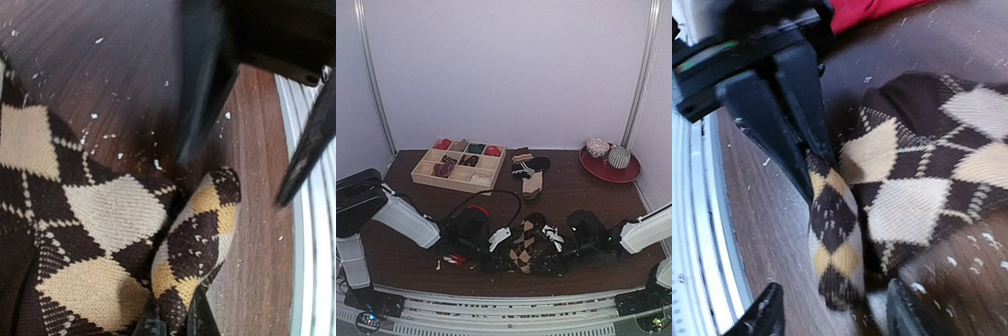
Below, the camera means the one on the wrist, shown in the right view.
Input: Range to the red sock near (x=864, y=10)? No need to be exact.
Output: 181 millimeters.
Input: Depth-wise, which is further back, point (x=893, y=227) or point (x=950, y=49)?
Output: Point (x=950, y=49).
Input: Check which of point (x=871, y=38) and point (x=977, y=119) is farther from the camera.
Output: Point (x=871, y=38).
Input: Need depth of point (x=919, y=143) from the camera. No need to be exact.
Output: 123 millimeters.
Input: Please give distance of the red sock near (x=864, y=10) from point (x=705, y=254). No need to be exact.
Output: 265 millimeters.
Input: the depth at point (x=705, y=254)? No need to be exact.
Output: 186 millimeters.
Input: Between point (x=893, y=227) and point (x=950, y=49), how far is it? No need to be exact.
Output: 132 millimeters.
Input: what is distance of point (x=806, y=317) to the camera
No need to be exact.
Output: 128 millimeters.
